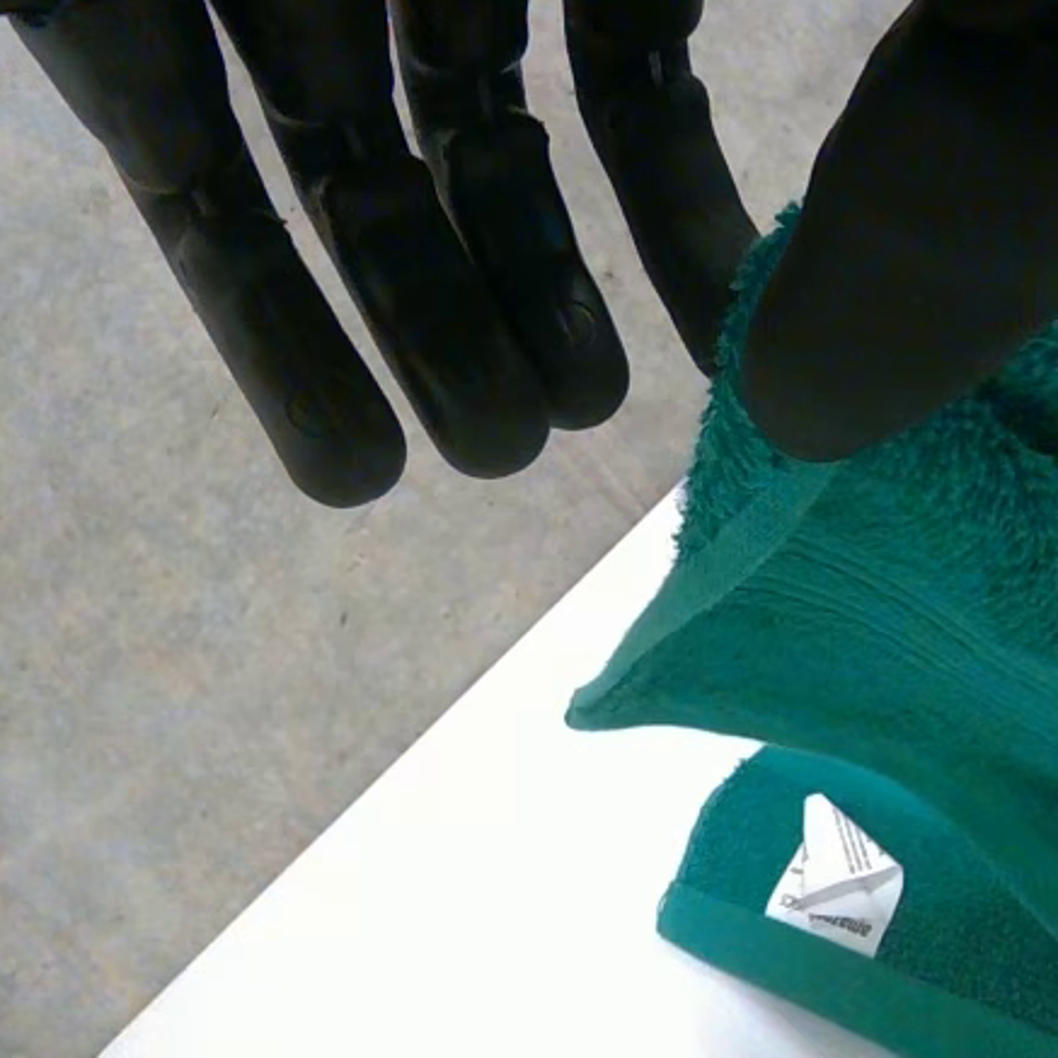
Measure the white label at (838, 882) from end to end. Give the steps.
Physical size ≈ 3.5 cm
Edge pixels: (819, 932), (860, 829)
Size in pixels = sqrt((860 - 819)^2 + (932 - 829)^2) = 111 px
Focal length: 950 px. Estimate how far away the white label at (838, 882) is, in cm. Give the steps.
Depth = focal length * physical size / size in pixels = 950 * 3.5 / 111 = 30.0 cm
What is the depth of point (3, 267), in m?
0.580
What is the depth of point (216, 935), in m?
0.644
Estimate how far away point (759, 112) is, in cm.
73.2
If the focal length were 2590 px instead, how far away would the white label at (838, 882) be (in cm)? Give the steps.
Depth = focal length * physical size / size in pixels = 2590 * 3.5 / 111 = 81.7 cm
